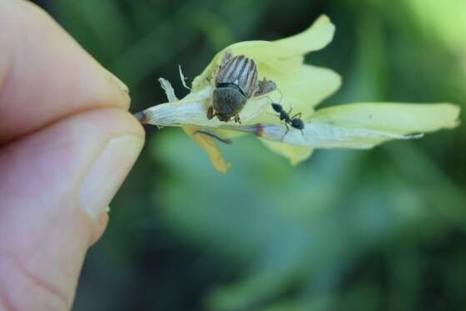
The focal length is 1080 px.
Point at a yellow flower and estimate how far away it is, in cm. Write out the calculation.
Location: (300, 100)
Edges: (139, 113), (458, 113)
Span in the image = 458 - 139 = 319 px
Actual span: about 4.1 cm
Depth = focal length * actual span / span in the image = 1080 * 4.1 / 319 = 13.9 cm
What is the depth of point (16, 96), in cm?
13.7
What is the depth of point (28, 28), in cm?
13.5
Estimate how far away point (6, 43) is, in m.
0.133
